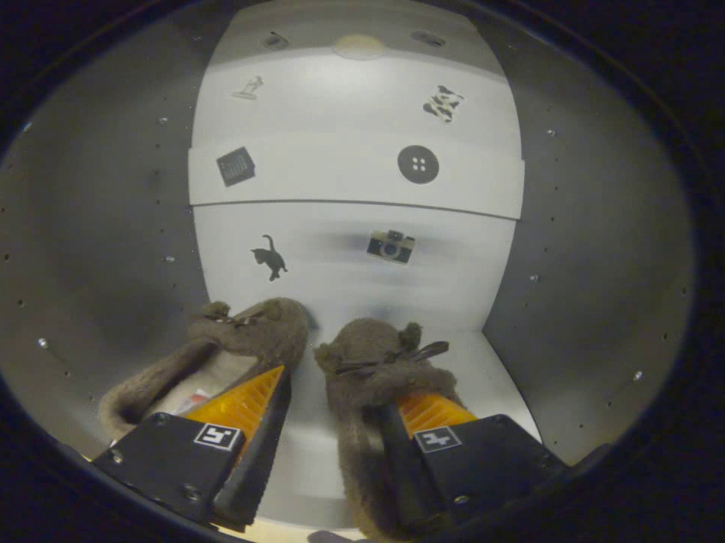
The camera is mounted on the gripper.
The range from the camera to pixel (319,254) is two hundred forty-two millimetres.
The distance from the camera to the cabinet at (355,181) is two hundred eleven millimetres.
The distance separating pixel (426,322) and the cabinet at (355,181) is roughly one hundred ninety-eight millimetres.
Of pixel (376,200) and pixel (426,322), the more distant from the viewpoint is pixel (426,322).
